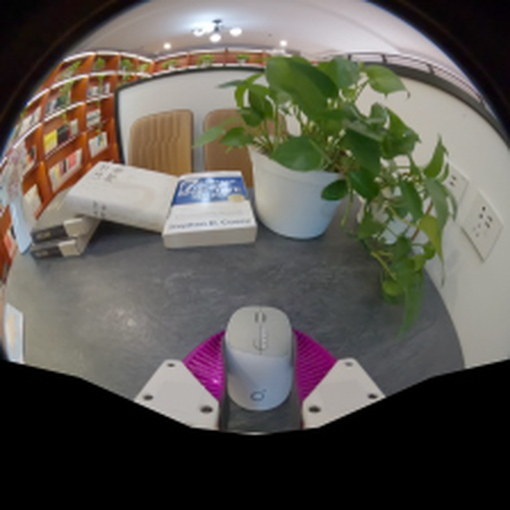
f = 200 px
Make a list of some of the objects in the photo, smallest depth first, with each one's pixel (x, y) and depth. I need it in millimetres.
1. thick white book: [124, 194], 272 mm
2. thick white book: [215, 208], 312 mm
3. brown chair: [217, 158], 789 mm
4. brown chair: [162, 142], 902 mm

